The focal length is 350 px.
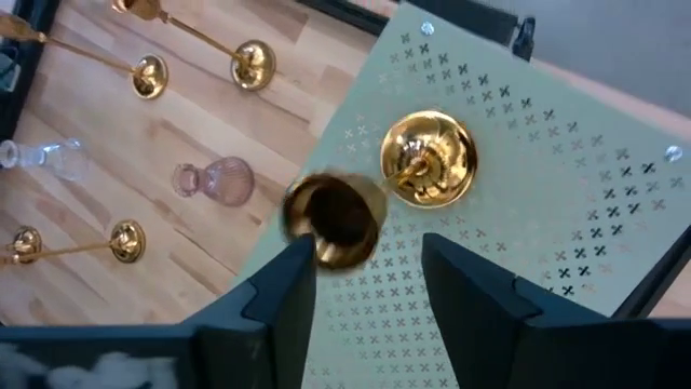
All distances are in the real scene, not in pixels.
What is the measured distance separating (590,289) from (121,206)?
608mm

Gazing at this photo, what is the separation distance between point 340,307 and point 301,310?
0.664 ft

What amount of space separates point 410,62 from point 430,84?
0.88 inches

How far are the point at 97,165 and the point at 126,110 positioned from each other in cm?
10.6

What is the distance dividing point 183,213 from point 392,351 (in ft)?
1.250

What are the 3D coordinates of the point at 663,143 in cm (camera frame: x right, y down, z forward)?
(18.9, -2.9, 20.5)

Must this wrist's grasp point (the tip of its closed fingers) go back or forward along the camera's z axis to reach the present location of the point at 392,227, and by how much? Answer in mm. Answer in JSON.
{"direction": "forward", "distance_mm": 150}

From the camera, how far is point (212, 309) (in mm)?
62

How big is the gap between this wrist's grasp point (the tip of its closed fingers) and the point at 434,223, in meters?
0.151

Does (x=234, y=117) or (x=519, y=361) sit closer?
(x=519, y=361)

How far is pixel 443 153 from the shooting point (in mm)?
234

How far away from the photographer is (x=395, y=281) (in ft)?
0.853

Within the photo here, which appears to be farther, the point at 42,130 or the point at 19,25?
the point at 42,130

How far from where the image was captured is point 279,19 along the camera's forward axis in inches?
18.13

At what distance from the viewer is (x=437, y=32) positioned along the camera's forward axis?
24.7cm

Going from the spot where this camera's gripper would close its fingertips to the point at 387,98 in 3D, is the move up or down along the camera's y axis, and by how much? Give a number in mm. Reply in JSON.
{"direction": "up", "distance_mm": 88}

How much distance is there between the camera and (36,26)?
592 millimetres

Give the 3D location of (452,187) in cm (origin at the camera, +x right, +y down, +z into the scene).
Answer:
(7.4, -0.4, 23.8)

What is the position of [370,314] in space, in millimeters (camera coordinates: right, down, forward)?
(20, 92, 266)

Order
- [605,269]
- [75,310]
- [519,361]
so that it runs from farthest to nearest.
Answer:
[75,310]
[605,269]
[519,361]

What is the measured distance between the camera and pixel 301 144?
0.450 m

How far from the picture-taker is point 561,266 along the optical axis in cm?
22.4

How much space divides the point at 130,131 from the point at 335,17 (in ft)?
1.191

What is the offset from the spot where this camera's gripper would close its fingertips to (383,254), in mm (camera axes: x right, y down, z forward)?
(19, 27, 153)

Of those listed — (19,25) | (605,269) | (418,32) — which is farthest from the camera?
(19,25)

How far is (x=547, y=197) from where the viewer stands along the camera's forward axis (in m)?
0.226

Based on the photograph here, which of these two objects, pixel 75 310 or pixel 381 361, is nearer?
pixel 381 361
